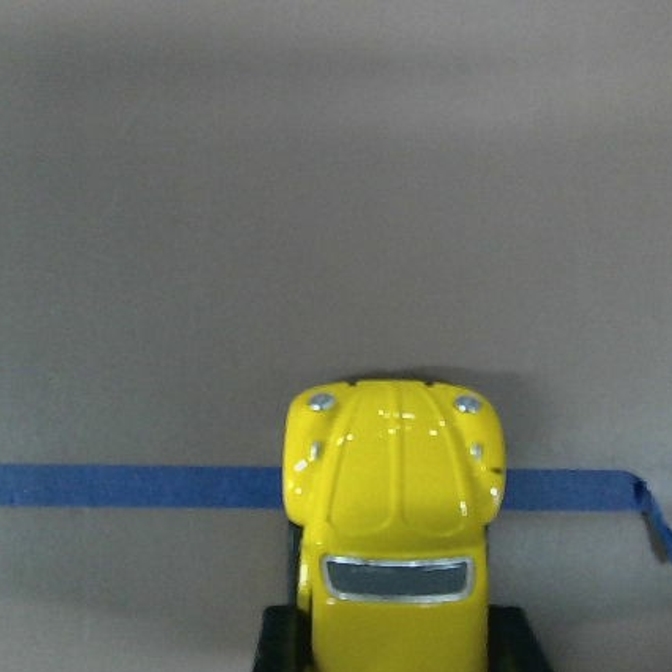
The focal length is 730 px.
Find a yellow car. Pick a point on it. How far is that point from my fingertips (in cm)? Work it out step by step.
Where the fingertips would meet: pixel (399, 643), depth ≈ 16.0 cm
Yellow car: pixel (393, 464), depth ≈ 14.9 cm
Ahead = object depth - fingertip depth = 14.9 - 16.0 = -1.1 cm
Right of the fingertips ≈ -0.2 cm
Down from the fingertips ≈ -4.1 cm
Total distance = √(ahead² + right² + down²) = √((-1.1)² + (-0.2)² + (-4.1)²) = 4.2 cm
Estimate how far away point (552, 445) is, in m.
0.180
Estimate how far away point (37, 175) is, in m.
0.176
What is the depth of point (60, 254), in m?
0.176
